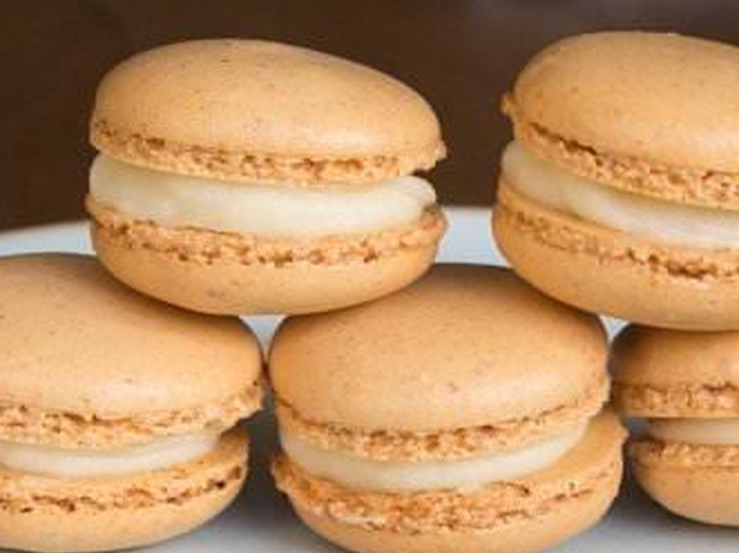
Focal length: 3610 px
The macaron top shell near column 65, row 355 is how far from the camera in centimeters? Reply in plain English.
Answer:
It's roughly 44.5 cm from the lens.
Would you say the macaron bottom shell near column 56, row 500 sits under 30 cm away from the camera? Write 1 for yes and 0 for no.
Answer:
0
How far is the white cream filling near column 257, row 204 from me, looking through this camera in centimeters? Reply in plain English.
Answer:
It's 45.0 cm away.
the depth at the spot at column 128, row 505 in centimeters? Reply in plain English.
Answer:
Around 44.8 cm.
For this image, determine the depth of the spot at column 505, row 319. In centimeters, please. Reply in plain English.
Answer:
I'd estimate 45.5 cm.
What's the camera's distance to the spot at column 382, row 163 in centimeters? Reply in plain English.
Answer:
I'd say 45.3 cm.
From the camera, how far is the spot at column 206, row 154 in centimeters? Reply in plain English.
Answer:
Approximately 44.8 cm.
